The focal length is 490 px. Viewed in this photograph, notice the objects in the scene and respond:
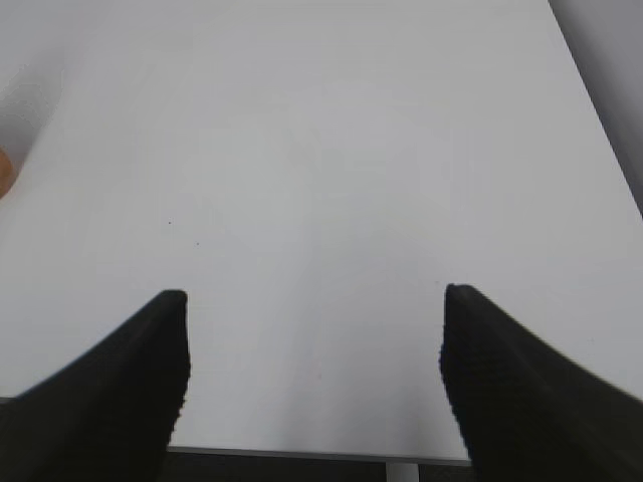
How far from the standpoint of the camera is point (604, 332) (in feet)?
1.180

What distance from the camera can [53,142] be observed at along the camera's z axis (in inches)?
17.85

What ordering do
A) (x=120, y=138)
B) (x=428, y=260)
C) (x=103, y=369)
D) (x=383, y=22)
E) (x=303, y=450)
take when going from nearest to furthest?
(x=103, y=369)
(x=303, y=450)
(x=428, y=260)
(x=120, y=138)
(x=383, y=22)

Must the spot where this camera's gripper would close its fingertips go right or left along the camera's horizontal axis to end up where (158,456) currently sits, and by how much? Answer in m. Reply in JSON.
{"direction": "left", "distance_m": 0.032}

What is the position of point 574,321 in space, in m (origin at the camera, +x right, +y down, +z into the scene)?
(0.184, 0.073, 0.364)

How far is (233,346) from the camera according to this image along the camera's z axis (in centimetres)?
34.4

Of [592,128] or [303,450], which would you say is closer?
[303,450]

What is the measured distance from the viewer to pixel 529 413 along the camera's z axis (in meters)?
0.078

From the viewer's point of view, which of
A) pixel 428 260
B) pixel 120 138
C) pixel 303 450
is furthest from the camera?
pixel 120 138

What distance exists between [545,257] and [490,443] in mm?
335

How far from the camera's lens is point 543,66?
0.545 m

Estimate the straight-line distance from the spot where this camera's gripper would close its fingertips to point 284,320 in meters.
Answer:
0.242

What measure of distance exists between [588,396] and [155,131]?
453 mm

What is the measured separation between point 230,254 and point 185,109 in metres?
0.178

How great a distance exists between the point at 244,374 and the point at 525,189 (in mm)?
287

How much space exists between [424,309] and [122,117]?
33.4 cm

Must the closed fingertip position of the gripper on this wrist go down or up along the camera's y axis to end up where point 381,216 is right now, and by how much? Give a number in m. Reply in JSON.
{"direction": "up", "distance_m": 0.031}

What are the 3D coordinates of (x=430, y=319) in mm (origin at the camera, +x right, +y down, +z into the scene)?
(78, 71, 361)

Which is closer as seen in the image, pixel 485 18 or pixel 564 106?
pixel 564 106

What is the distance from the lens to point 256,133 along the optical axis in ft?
1.541

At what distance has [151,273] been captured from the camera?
376 mm

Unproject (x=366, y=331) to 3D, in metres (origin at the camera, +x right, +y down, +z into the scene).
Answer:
(0.030, 0.078, 0.354)

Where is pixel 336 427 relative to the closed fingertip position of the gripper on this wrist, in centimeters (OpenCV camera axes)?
(0.9, 10.5, 19.5)

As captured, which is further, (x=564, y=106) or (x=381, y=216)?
(x=564, y=106)

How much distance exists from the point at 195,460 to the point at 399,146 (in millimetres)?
310

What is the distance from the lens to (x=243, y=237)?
0.399 m

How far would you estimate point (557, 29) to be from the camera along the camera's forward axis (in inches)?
23.14
